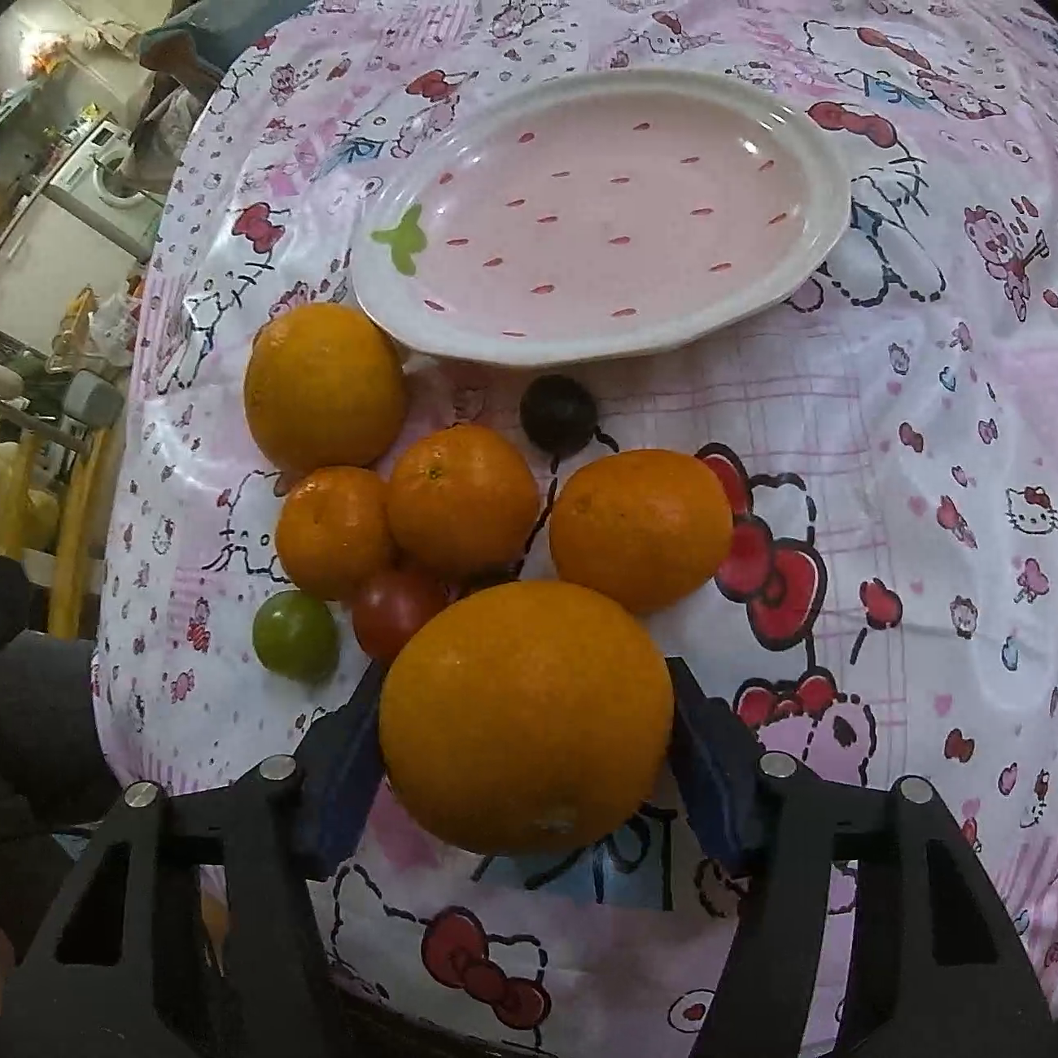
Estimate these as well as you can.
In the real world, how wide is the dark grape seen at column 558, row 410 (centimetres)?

About 2.7 cm

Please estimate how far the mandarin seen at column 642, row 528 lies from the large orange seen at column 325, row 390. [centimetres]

About 10.3 cm

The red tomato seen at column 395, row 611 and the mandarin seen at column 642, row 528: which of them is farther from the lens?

The red tomato

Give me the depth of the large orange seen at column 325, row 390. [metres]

About 0.141 m

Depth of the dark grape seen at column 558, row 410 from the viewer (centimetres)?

About 14.7 cm

